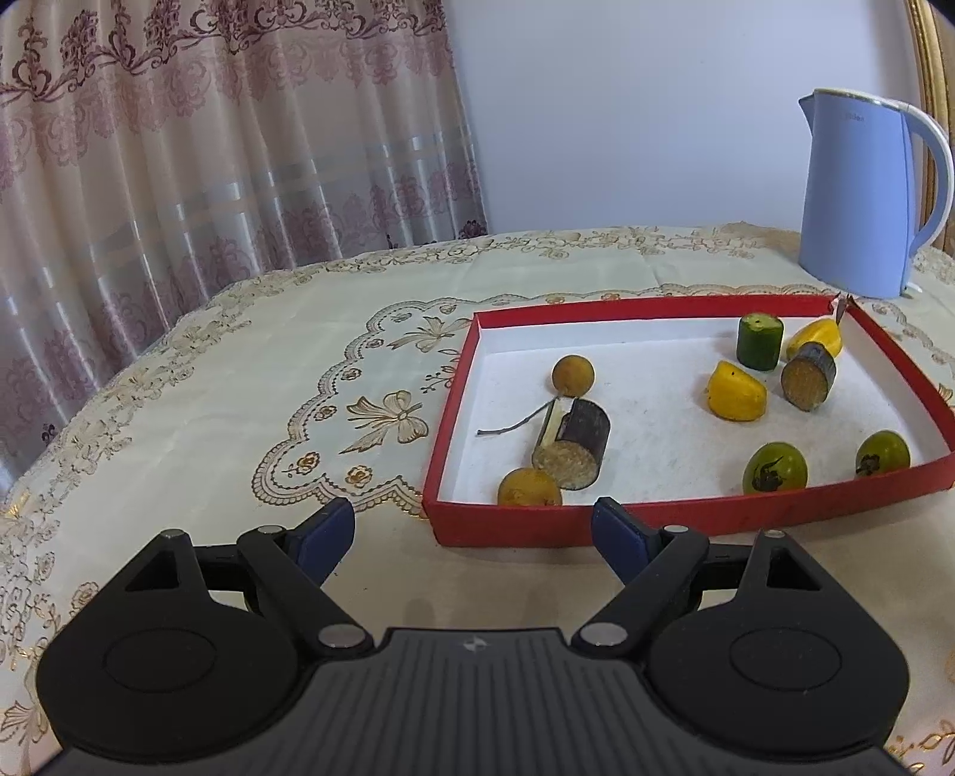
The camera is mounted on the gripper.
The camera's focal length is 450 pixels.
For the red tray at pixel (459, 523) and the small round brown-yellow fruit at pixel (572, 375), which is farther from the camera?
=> small round brown-yellow fruit
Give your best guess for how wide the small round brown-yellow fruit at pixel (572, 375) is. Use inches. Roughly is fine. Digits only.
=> 1
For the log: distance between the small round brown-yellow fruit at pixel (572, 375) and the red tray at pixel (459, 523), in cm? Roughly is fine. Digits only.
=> 12
